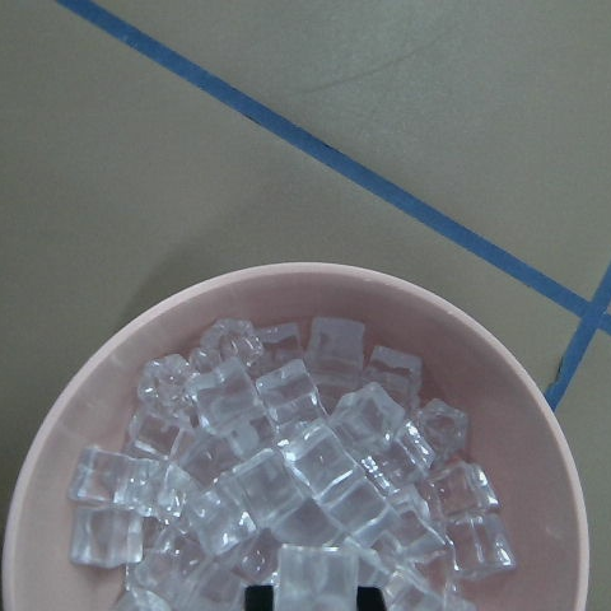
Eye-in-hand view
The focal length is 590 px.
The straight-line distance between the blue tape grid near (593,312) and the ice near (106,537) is 27.4 cm.
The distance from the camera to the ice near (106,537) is 23.9 cm.
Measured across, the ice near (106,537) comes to 2.7 cm.
